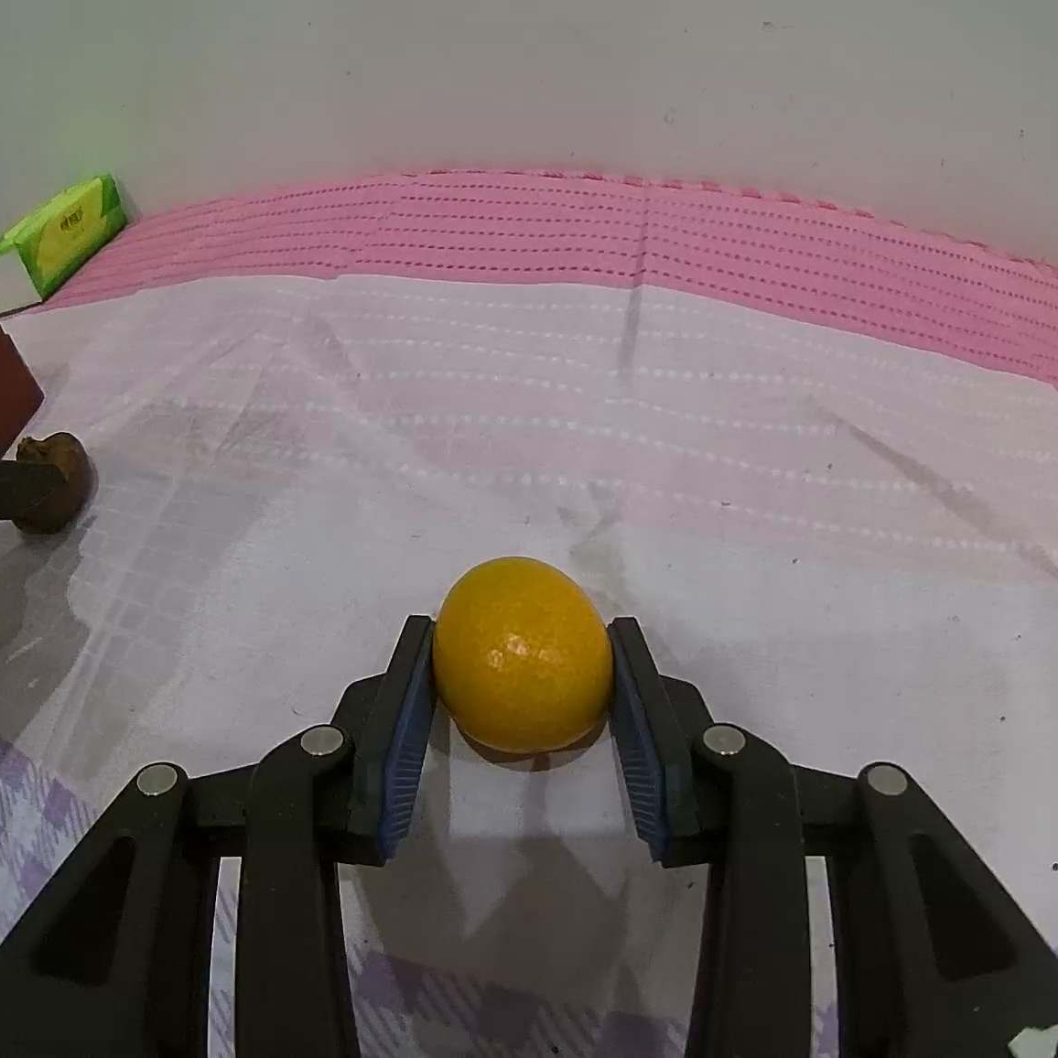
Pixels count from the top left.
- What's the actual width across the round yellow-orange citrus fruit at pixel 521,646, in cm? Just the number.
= 3.3
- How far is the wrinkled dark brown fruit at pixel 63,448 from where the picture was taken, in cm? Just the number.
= 16.1
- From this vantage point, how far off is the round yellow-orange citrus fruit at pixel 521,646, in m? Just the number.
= 0.096
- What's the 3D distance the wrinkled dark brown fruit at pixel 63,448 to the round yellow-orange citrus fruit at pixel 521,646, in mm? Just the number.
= 189
